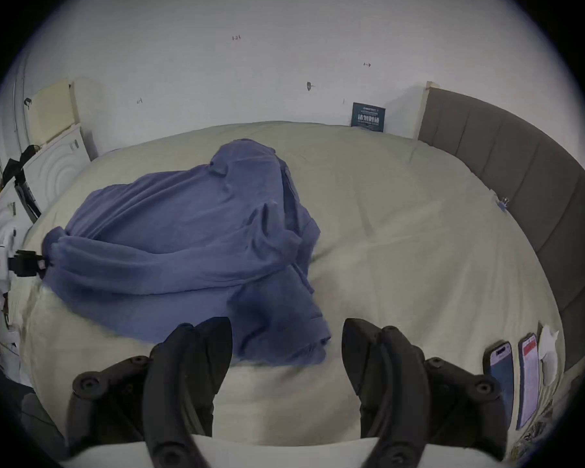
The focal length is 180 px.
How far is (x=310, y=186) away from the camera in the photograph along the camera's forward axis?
0.306m

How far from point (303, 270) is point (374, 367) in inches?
5.62

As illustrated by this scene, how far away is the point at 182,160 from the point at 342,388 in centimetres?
57.2

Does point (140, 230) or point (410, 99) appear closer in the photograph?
point (140, 230)

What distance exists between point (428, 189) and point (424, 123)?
66.0 centimetres

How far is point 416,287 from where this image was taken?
0.172 meters

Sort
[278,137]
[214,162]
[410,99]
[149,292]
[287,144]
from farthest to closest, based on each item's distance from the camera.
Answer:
[410,99], [278,137], [287,144], [214,162], [149,292]

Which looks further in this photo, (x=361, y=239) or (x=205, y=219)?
(x=205, y=219)

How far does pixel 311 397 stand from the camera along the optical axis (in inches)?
4.19

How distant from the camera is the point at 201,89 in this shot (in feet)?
2.197

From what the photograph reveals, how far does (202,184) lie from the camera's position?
0.299 meters

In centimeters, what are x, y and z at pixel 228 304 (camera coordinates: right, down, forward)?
(-7.1, 7.9, 18.8)

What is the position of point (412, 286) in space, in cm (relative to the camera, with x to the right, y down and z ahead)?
(13.5, 5.7, 17.3)

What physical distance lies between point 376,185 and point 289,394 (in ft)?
1.108

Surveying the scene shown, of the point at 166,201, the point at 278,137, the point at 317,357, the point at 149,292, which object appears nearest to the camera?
the point at 317,357

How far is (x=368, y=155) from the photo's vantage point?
0.431 metres

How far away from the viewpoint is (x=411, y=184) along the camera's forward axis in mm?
323

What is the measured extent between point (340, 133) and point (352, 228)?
20.74 inches

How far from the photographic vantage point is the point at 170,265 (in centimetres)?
20.8

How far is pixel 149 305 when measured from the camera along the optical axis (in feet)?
0.579

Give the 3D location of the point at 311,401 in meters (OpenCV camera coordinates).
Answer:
(0.016, 0.131, 0.104)

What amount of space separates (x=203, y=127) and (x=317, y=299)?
3.388ft

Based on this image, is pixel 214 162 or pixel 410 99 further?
pixel 410 99
